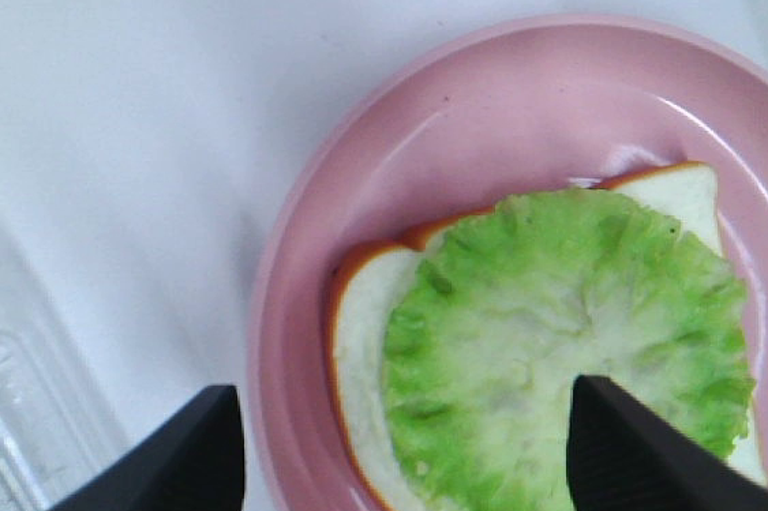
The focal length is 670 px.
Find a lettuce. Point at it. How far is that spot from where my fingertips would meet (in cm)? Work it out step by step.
Where the fingertips would meet: pixel (401, 427), depth: about 12.1 cm
Lettuce: pixel (568, 323), depth: about 20.3 cm
Ahead = object depth - fingertip depth = 20.3 - 12.1 = 8.2 cm
Right of the fingertips: about 5.0 cm
Down from the fingertips: about -1.0 cm
Distance = sqrt(ahead^2 + right^2 + down^2) = sqrt(8.2^2 + 5.0^2 + (-1.0)^2) = 9.7 cm
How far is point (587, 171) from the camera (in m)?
0.228
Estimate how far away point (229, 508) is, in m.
0.111
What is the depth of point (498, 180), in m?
0.223
